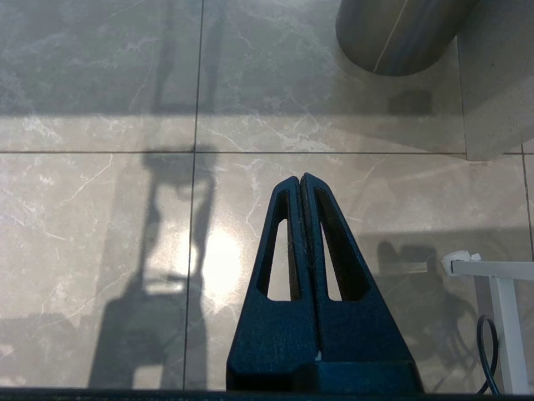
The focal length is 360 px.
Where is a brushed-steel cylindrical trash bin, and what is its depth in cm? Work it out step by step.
Location: (395, 32)
Opposite edges: (337, 37), (453, 37)
Apparent size = 453 - 337 = 116 px
Real size ~ 19.6 cm
Depth = focal length * real size / apparent size = 360 * 19.6 / 116 = 60.8 cm
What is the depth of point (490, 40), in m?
0.560
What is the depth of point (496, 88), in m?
0.543
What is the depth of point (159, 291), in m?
0.628
